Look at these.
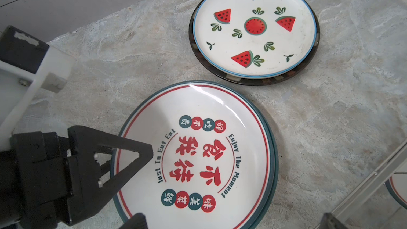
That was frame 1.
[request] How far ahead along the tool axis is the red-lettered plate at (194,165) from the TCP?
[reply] 125 mm.
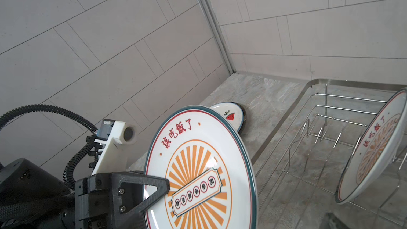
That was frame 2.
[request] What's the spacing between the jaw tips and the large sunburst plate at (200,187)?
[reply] 108 mm.
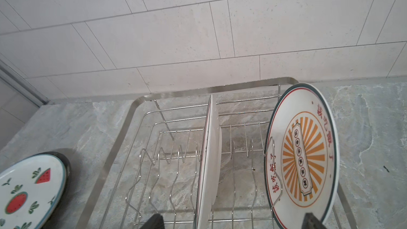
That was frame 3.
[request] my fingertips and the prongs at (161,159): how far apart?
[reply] 330 mm.
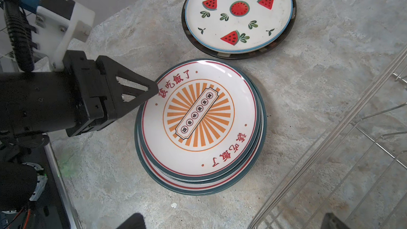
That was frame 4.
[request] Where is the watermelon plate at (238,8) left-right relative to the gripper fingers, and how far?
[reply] 25 mm to the right.
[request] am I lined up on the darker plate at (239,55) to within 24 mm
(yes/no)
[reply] No.
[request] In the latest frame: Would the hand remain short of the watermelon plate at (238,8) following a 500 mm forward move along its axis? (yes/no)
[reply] No.
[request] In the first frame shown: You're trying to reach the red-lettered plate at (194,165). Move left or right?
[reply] Left.
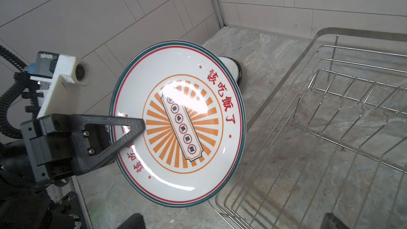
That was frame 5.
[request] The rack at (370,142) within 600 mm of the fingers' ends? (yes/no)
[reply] Yes.
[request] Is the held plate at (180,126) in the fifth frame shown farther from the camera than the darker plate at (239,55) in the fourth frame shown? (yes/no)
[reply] No.
